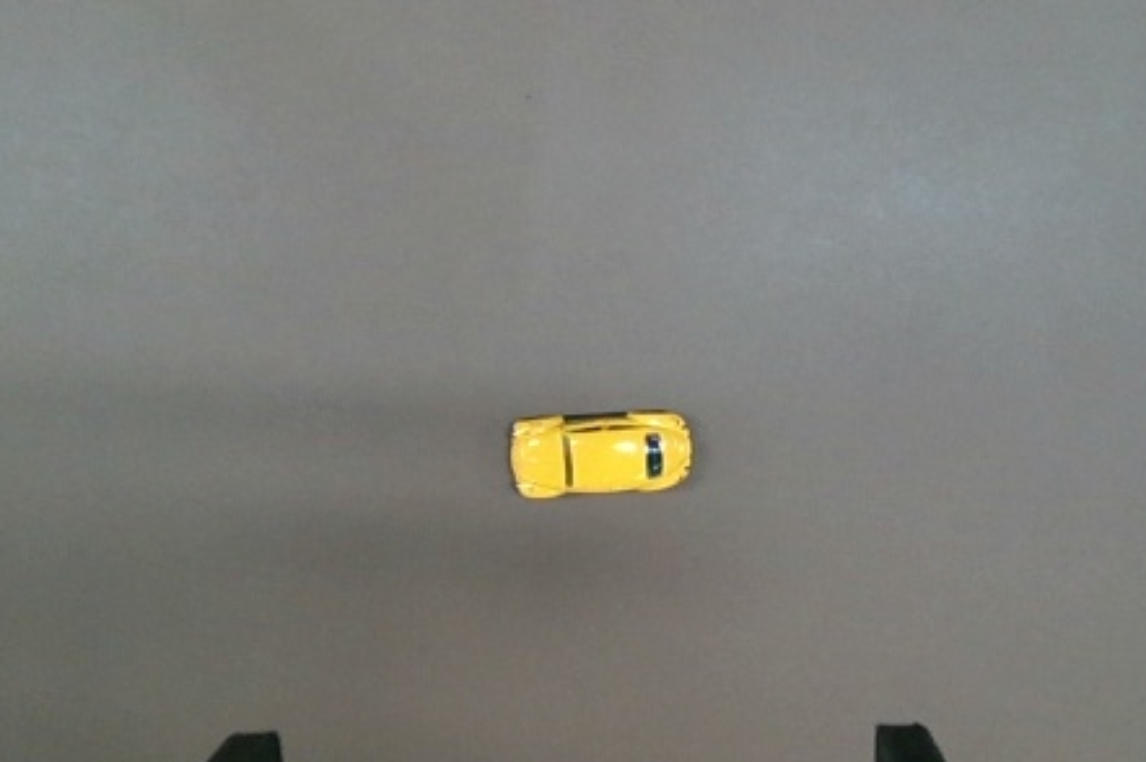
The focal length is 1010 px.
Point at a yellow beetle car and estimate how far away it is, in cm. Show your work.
Pixel: (610, 452)
Edge pixels: (511, 458), (690, 450)
Size in pixels = √((690 - 511)² + (458 - 450)²) = 179 px
Actual size ≈ 10.3 cm
Depth = focal length × actual size / size in pixels = 1010 × 10.3 / 179 = 58.1 cm
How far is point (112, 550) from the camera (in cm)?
63.8
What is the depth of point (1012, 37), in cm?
57.1
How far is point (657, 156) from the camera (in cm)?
59.3
